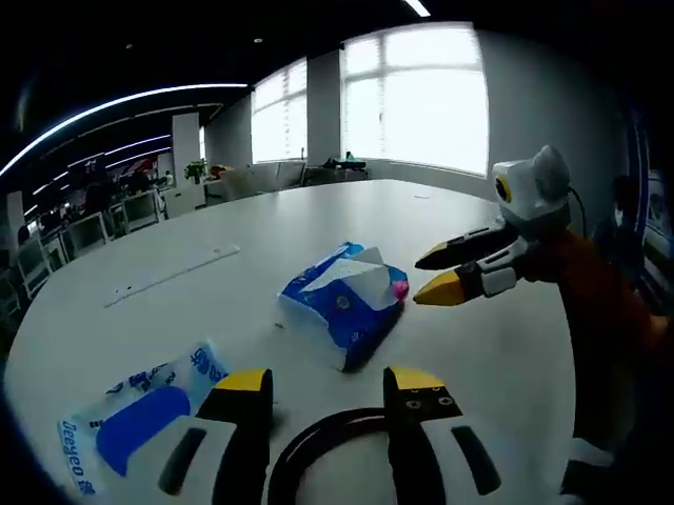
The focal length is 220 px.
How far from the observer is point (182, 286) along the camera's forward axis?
0.29 m

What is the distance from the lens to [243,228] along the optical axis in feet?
1.79

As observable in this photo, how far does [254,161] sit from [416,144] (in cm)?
322.6

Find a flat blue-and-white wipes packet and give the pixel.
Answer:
[132, 416]

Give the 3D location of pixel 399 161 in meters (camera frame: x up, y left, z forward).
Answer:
(1.071, -0.656, 2.033)

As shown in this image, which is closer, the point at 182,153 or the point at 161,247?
the point at 161,247

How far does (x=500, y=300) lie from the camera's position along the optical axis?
0.849 ft

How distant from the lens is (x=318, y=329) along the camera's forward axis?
0.18 metres

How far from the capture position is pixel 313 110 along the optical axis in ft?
8.18

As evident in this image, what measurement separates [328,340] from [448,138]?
7.116 feet

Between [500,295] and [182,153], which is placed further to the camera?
[182,153]

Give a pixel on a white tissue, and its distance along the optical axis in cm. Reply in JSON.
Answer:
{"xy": [358, 268], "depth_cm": 20.4}

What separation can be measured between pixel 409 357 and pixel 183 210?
10.711 ft

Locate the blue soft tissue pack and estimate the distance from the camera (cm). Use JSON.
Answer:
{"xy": [342, 305], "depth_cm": 18.3}

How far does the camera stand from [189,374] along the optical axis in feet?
0.47

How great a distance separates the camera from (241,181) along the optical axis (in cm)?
135.3

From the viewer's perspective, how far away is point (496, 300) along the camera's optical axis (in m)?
0.26

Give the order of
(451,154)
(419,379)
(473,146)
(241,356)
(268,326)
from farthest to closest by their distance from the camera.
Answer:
(451,154) → (473,146) → (268,326) → (241,356) → (419,379)

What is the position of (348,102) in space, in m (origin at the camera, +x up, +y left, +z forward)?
(2.004, -0.154, 2.185)

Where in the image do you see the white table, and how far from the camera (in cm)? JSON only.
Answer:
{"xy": [316, 226], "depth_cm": 54.5}

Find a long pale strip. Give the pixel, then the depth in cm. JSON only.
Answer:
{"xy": [174, 274], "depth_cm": 32.5}

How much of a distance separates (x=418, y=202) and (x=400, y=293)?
29.79 inches
